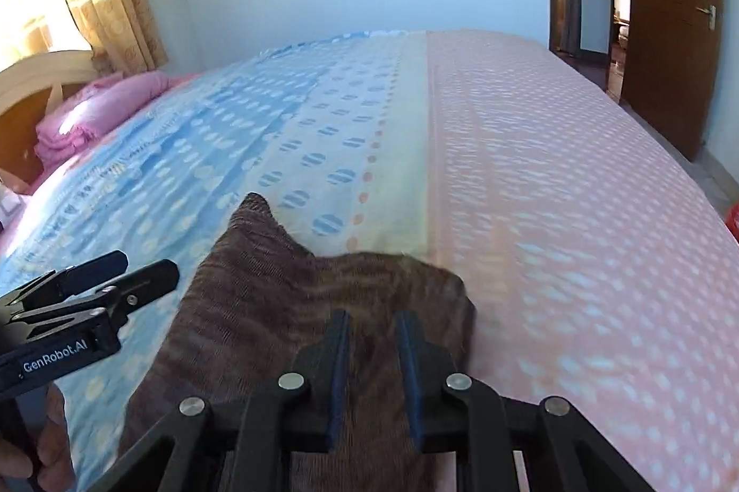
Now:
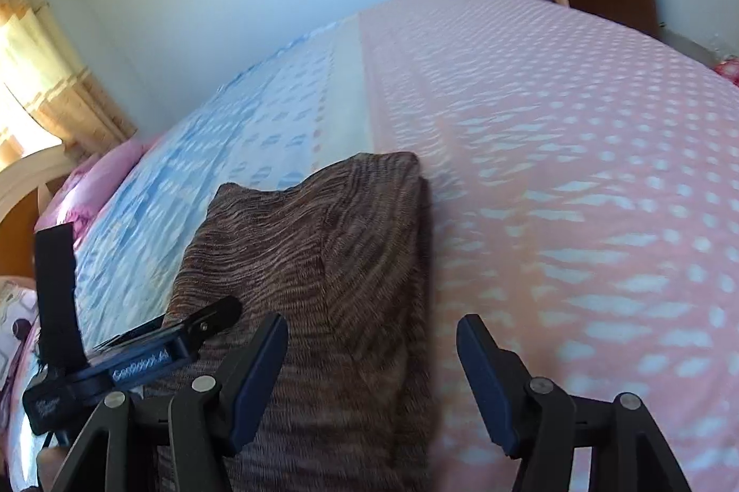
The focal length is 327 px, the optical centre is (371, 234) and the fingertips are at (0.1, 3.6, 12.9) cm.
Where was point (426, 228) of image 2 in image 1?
[465, 365]
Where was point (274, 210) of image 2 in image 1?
[304, 284]
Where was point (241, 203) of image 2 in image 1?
[271, 241]
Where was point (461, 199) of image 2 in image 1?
[504, 343]
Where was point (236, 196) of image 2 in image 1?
[267, 227]
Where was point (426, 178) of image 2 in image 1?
[475, 302]
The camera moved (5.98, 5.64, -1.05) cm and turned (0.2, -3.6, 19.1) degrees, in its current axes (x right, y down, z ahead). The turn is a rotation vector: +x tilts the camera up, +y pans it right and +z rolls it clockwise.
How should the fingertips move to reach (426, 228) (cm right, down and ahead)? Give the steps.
Same point in image 1: (465, 365)
Lens distortion: too large to triangulate
Estimated depth ~ 18.6 cm
Right of the camera = (x - centre x) * depth / focal length = (426 - 371) * 18.6 / 327 = 3.1 cm
Down from the camera = (y - centre y) * depth / focal length = (228 - 234) * 18.6 / 327 = -0.3 cm
Offset = (right, down, depth) - fingertips = (3.1, -0.3, 18.6) - (0.1, 3.6, 12.9) = (3.0, -3.9, 5.7) cm
Between the fingers? no
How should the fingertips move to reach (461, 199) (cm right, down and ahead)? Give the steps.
Same point in image 1: (504, 343)
Lens distortion: too large to triangulate
Estimated depth ~ 19.5 cm
Right of the camera ~ 5.6 cm
Down from the camera ~ -2.1 cm
Offset = (right, down, depth) - fingertips = (5.6, -2.1, 19.5) - (0.1, 3.6, 12.9) = (5.5, -5.7, 6.6) cm
Between the fingers? no
